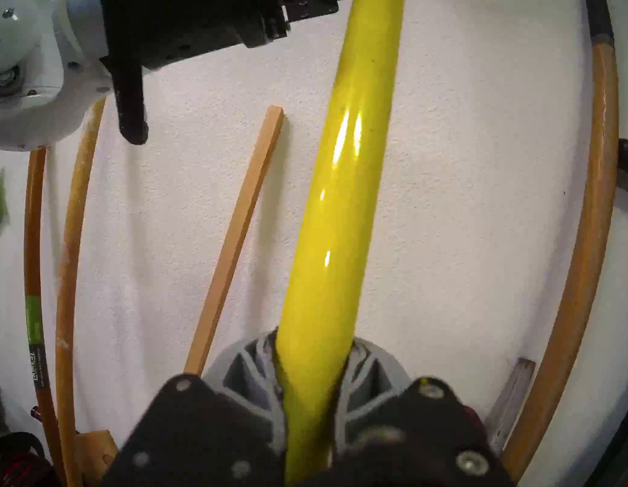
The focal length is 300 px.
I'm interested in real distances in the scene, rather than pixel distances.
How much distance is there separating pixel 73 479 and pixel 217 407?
53.2 cm

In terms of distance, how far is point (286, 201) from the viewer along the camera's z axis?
0.415m

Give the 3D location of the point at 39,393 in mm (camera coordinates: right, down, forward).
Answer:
(-521, 286, 442)

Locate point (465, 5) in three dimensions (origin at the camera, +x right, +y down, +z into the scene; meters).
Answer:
(0.210, -0.328, 0.351)

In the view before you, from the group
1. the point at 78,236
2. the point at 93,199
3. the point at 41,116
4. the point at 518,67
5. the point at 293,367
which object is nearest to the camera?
the point at 293,367

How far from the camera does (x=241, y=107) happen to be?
0.417 meters

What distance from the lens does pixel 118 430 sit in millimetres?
511

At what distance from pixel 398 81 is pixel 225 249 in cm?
31.7

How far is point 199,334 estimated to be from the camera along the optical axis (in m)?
0.377

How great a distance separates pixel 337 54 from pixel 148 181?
0.347 metres

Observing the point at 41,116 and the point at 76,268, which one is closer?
the point at 41,116

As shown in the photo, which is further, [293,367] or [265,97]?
[265,97]

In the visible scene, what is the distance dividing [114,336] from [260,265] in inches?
12.73

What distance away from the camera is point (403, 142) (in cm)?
38.5

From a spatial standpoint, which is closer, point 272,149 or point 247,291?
point 272,149

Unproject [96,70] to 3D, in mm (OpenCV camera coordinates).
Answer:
(-114, -92, 133)

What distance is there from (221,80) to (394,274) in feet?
1.246

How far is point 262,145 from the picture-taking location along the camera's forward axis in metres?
0.385

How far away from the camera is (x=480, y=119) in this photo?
1.193 ft

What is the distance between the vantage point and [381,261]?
400 mm

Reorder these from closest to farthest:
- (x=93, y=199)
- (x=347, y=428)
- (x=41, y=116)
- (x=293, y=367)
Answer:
(x=347, y=428) < (x=293, y=367) < (x=41, y=116) < (x=93, y=199)

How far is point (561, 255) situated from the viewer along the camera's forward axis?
0.348 metres

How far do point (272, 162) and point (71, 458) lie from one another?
537 millimetres
